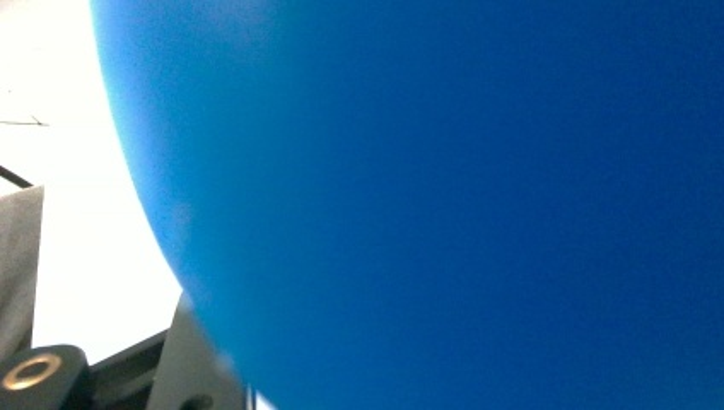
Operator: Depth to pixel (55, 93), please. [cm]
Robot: 127.9 cm
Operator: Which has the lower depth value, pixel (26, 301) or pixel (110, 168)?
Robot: pixel (110, 168)
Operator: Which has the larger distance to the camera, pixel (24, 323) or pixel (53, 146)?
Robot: pixel (53, 146)
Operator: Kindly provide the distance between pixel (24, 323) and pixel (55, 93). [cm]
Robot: 132.3 cm
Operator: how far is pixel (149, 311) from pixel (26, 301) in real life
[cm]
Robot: 26.3 cm
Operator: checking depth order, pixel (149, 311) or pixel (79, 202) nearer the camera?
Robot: pixel (149, 311)
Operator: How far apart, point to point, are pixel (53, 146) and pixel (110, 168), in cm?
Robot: 122.8 cm
